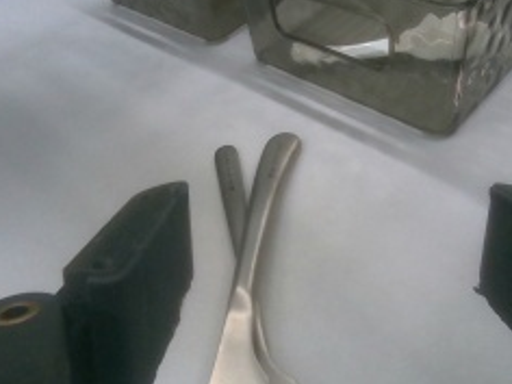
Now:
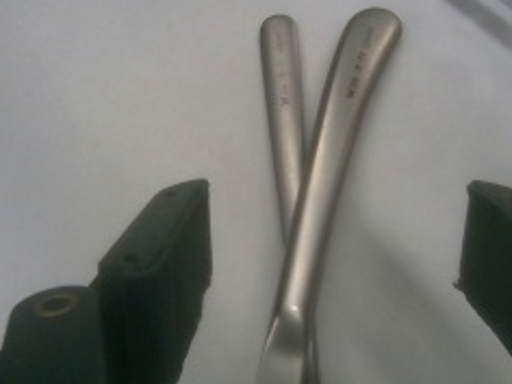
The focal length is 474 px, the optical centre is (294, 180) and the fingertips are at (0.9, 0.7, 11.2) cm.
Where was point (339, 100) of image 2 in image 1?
[264, 178]
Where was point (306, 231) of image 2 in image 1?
[251, 244]
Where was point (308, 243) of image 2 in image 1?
[253, 251]
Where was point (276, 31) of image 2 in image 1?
[224, 153]
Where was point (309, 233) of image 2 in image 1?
[253, 245]
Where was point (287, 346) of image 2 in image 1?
[239, 308]
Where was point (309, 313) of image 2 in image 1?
[254, 294]
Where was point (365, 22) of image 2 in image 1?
[277, 139]
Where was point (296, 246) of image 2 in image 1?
[243, 255]
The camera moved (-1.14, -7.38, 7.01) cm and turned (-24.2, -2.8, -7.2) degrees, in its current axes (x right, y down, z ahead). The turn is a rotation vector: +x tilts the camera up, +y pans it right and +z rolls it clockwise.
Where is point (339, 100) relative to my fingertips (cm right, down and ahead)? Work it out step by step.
Match in image 1: (264, 178)
Lens distortion: small
Corrected for the turn = (264, 178) rotated by (24.2, 2.8, 7.2) degrees = (300, -37)
Shift in y = -37 - 100 = -137 px
Pixels from centre = -37 - 180 = -217 px
Depth = (focal length · move down - pixels from centre · move ahead) / shift = (474 · (-7.38) - (-217) · 7.01) / (-137) = (-3498.12 - (-1521.17)) / (-137) = -1976.95 / (-137) = 14.4 cm
Right of the camera = (x - centre x) · depth / focal length = (339 - 294) · 14.4 / 474 = 1.4 cm
Down from the camera = (y - centre y) · depth / focal length = (100 - 180) · 14.4 / 474 = -2.4 cm
From the fingertips = (right, down, depth) - fingertips = (1.4, -2.4, 14.4) - (0.9, 0.7, 11.2) = (0.5, -3.1, 3.2) cm
Between the fingers? no
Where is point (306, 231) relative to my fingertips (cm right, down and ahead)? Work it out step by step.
Match in image 1: (251, 244)
Lens distortion: small
Corrected for the turn = (251, 244) rotated by (24.2, 2.8, 7.2) degrees = (279, 35)
Shift in y = 35 - 231 = -196 px
Pixels from centre = 35 - 180 = -145 px
Depth = (focal length · move down - pixels from centre · move ahead) / shift = (474 · (-7.38) - (-145) · 7.01) / (-196) = (-3498.12 - (-1016.45)) / (-196) = -2481.67 / (-196) = 12.7 cm
Right of the camera = (x - centre x) · depth / focal length = (306 - 294) · 12.7 / 474 = 0.3 cm
Down from the camera = (y - centre y) · depth / focal length = (231 - 180) · 12.7 / 474 = 1.4 cm
From the fingertips = (right, down, depth) - fingertips = (0.3, 1.4, 12.7) - (0.9, 0.7, 11.2) = (-0.6, 0.7, 1.5) cm
Between the fingers? maybe
